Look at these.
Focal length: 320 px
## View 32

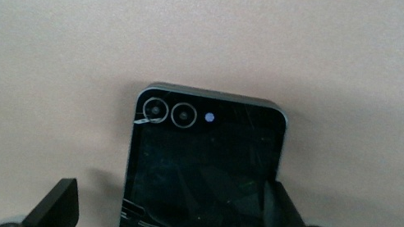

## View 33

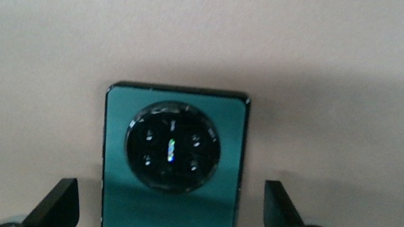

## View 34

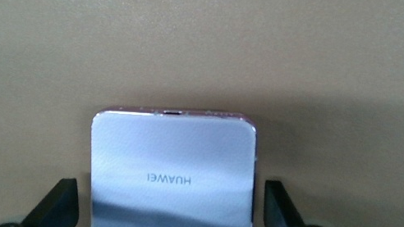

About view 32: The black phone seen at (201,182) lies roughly 2 centimetres from the fingertips.
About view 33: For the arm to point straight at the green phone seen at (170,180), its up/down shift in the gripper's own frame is 1 centimetre up.
